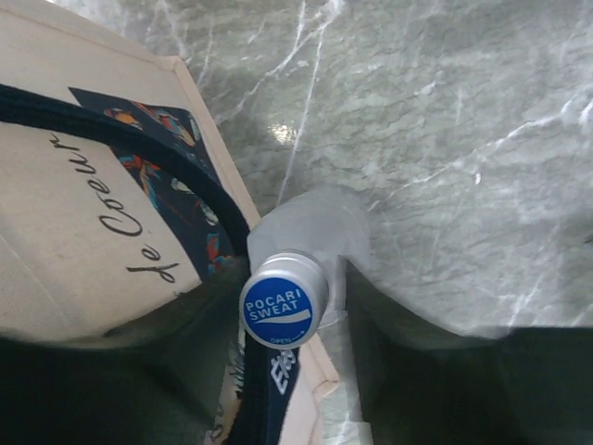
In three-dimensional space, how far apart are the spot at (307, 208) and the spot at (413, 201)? about 6.7 in
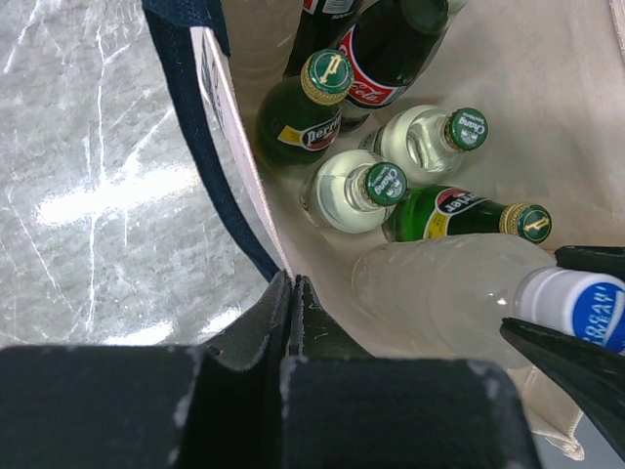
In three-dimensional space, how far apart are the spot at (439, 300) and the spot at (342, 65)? about 5.2 in
